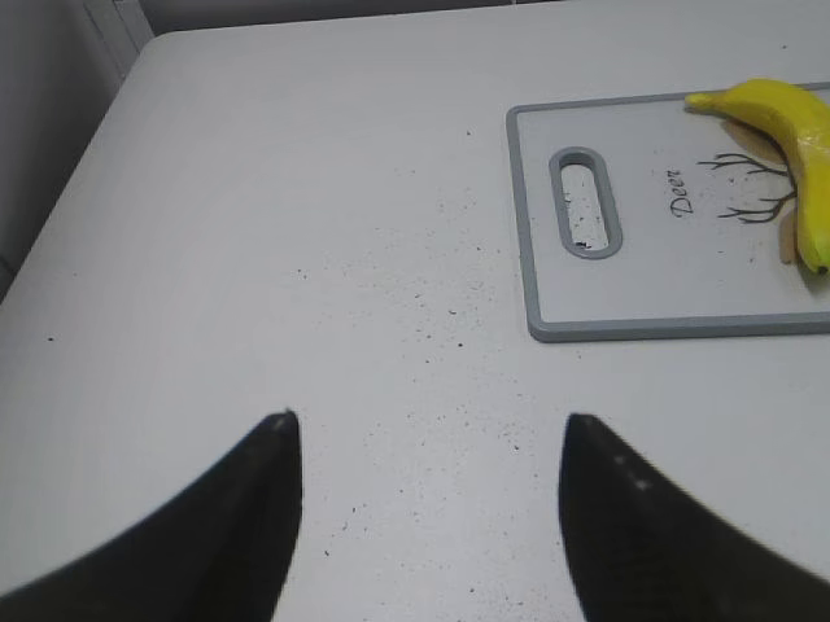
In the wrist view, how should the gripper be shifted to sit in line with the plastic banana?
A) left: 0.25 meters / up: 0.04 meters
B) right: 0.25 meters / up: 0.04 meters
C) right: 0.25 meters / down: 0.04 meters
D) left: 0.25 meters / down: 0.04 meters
B) right: 0.25 meters / up: 0.04 meters
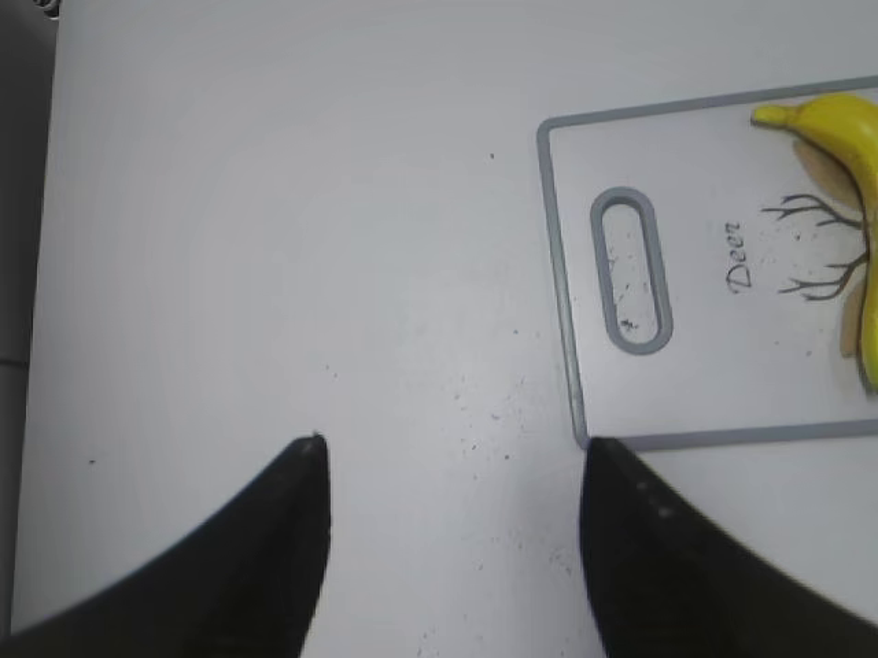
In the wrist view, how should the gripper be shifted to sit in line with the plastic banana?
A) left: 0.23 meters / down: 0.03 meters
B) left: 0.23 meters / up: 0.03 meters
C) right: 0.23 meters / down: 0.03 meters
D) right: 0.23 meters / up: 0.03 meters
D) right: 0.23 meters / up: 0.03 meters
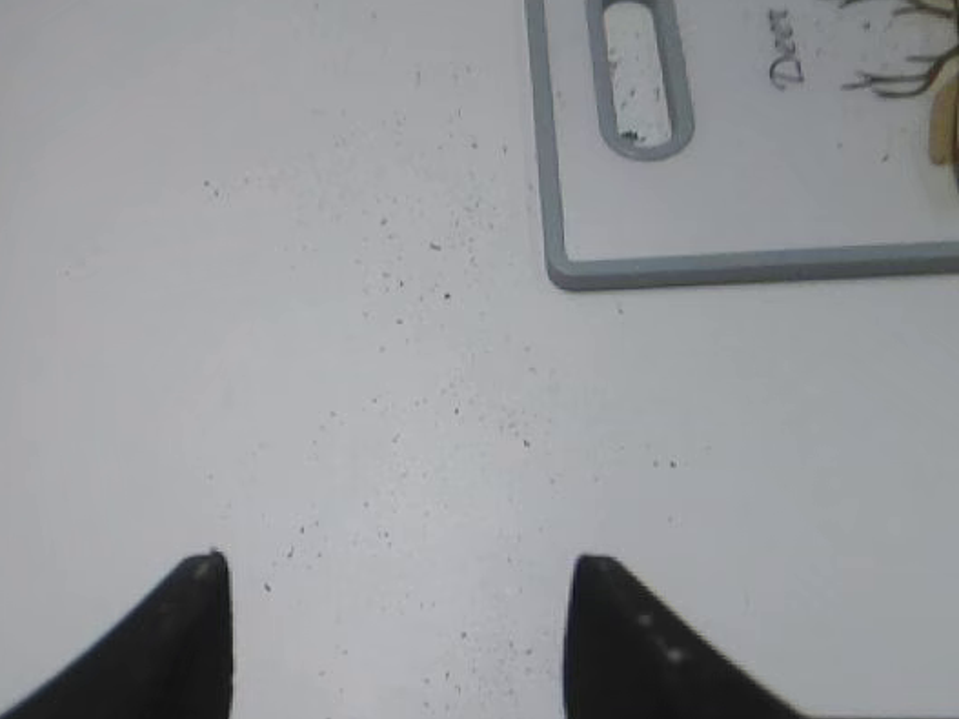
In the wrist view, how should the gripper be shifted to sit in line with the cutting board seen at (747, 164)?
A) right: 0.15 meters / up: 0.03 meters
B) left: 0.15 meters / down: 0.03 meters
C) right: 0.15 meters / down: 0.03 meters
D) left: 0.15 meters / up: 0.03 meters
A) right: 0.15 meters / up: 0.03 meters
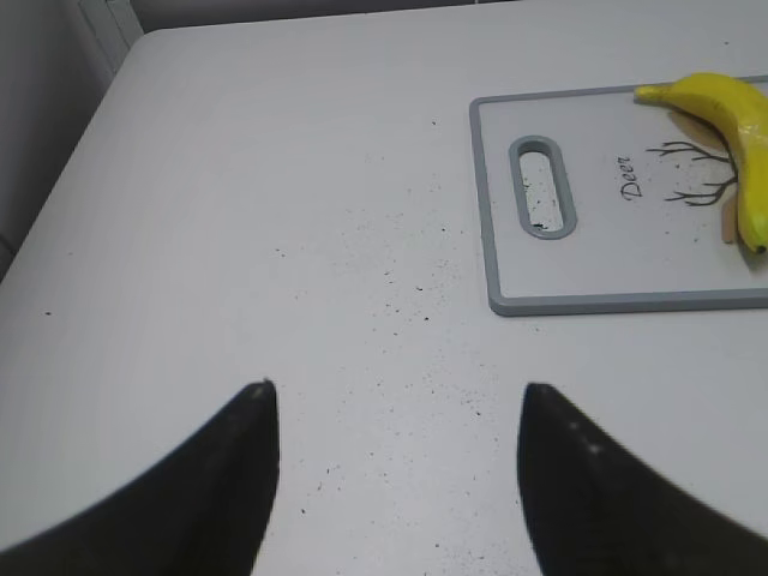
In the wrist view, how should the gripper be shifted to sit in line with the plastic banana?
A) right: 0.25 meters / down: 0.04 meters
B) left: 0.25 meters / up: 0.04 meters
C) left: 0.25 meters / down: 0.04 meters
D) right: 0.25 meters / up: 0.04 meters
D) right: 0.25 meters / up: 0.04 meters
